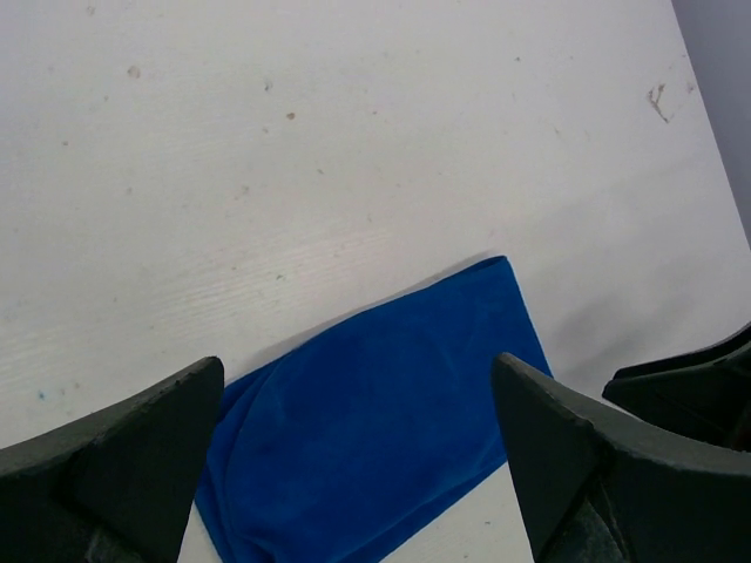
For the fingertips to be even with the blue towel at (x=353, y=439), the arm must advance 0.056 m.
Seen from the wrist camera, the blue towel at (x=353, y=439) is offset from the fingertips by 0.013 m to the left.
